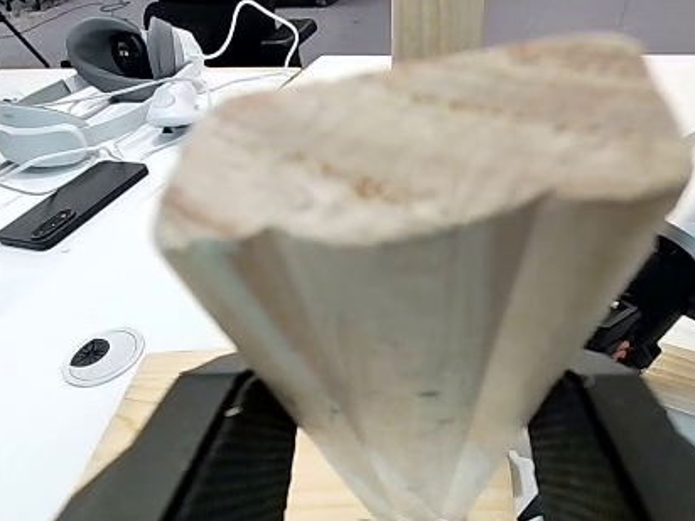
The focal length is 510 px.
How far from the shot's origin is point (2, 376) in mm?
413

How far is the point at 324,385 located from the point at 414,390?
1.2cm

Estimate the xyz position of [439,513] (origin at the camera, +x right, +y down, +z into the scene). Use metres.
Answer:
(0.021, 0.059, 0.113)

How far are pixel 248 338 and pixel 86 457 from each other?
33.3 cm

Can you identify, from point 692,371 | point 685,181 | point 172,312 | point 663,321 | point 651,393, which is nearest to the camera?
point 685,181

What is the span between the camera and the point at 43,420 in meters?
0.368

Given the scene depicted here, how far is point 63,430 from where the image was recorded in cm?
35.7

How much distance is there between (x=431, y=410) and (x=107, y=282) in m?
0.475

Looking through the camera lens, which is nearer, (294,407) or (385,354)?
(385,354)

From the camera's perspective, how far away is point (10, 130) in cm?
69.5

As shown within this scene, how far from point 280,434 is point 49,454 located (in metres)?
0.332

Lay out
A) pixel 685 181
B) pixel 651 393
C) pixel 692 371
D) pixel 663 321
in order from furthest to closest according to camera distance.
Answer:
pixel 692 371, pixel 663 321, pixel 651 393, pixel 685 181

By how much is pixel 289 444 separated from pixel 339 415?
0.056 feet

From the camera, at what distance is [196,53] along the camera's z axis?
0.830 metres

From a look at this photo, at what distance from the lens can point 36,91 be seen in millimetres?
824

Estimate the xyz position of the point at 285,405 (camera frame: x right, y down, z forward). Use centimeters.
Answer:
(-1.0, 2.3, 8.1)

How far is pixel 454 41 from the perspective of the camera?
204 millimetres

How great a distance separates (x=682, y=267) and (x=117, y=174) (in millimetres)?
611

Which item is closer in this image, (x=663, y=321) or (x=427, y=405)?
(x=427, y=405)

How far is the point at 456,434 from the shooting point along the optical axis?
0.076 metres

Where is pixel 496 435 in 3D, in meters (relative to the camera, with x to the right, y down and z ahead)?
(0.025, 0.030, 0.081)

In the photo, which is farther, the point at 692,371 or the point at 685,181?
the point at 692,371

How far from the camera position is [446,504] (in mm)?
108
